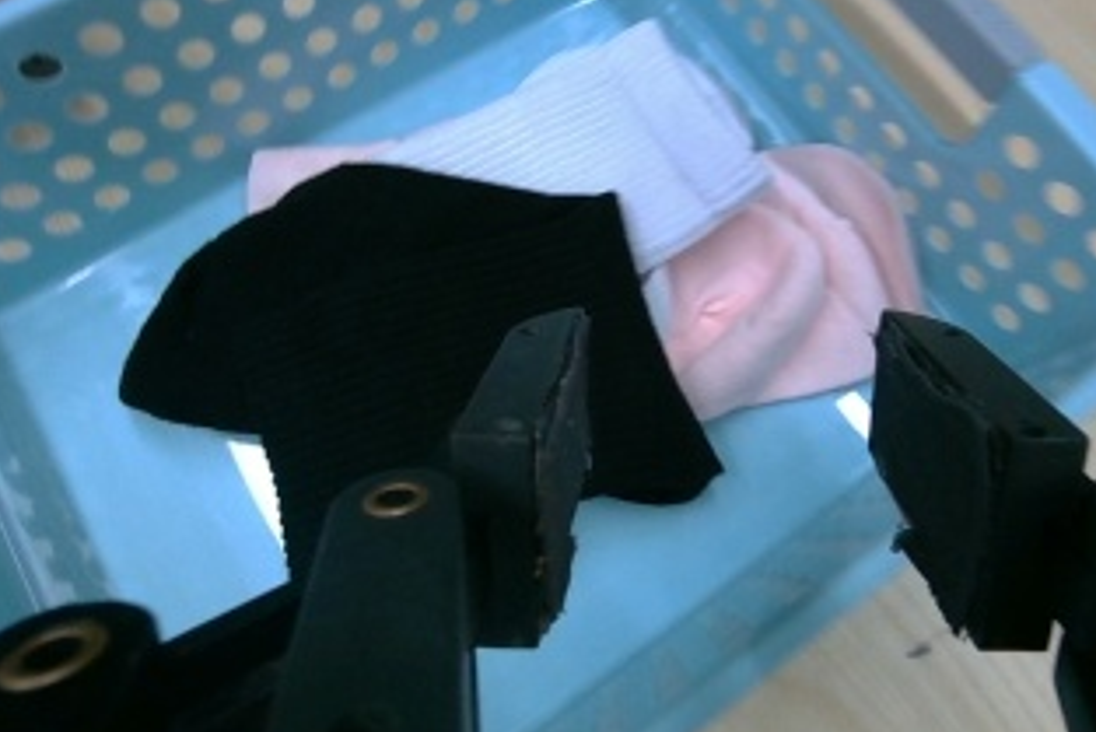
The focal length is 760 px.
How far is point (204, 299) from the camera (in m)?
0.21
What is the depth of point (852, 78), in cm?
22.0
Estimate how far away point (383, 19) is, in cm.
22.8
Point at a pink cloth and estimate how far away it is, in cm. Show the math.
Location: (786, 281)
Edges: (669, 303), (907, 243)
Apparent size = √((907 − 669)² + (303 − 243)²) = 245 px
Real size ≈ 7.3 cm
Depth = focal length × real size / apparent size = 760 × 7.3 / 245 = 22.6 cm
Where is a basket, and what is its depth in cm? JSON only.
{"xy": [285, 22], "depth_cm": 20.9}
